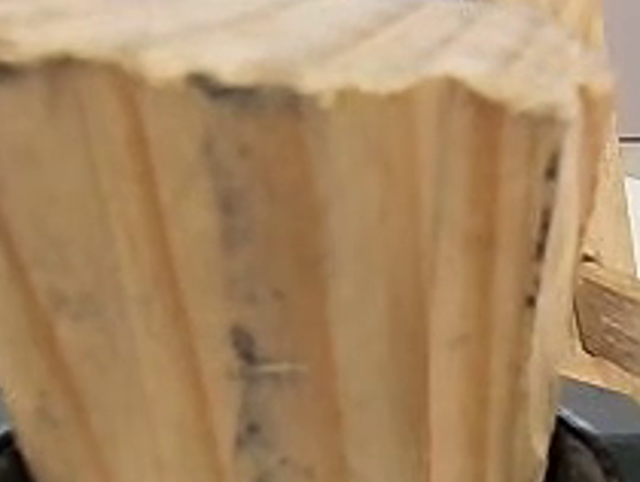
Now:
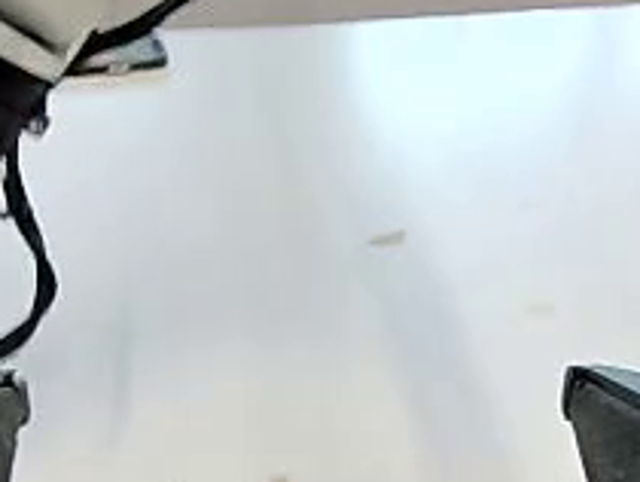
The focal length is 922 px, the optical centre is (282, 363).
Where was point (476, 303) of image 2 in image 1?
hidden
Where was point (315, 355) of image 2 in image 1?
out of view
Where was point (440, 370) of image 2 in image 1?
hidden
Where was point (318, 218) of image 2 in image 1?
hidden
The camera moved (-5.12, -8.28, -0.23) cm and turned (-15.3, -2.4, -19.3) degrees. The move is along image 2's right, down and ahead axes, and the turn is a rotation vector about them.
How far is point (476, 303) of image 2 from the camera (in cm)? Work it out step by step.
Match in image 1: hidden, so can't triangulate
Depth ≈ 57.4 cm
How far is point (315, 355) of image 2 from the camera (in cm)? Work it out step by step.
Match in image 1: out of view, so can't triangulate
Depth ≈ 53.6 cm
